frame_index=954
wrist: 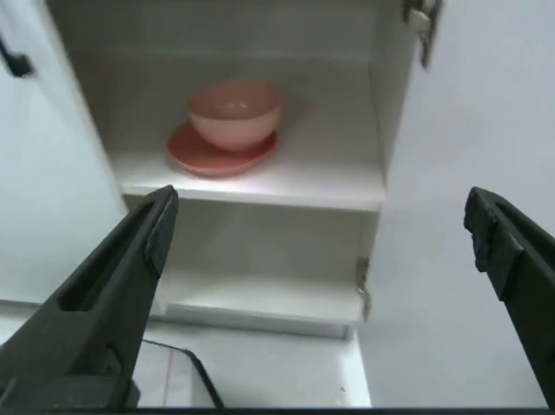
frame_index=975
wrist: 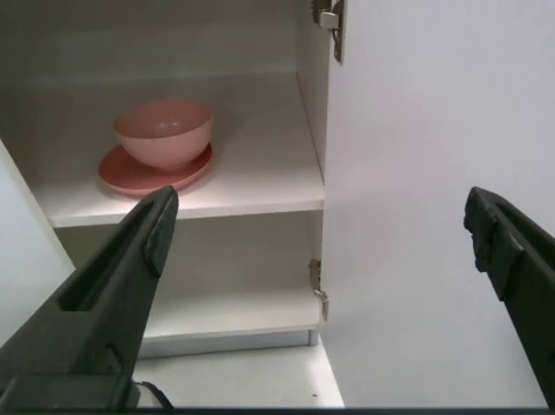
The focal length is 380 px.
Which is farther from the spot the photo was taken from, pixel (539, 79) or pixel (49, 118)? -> Pixel (49, 118).
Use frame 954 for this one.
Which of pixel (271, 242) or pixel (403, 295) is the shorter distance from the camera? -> Pixel (403, 295).
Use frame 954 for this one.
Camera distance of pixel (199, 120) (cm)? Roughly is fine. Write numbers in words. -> Fifty-two centimetres.
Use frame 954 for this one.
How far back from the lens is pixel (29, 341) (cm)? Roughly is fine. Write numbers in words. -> Seven centimetres.
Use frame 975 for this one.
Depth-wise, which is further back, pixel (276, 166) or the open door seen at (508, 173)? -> Pixel (276, 166).
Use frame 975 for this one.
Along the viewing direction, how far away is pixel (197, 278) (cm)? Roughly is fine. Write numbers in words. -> Seventy-six centimetres.
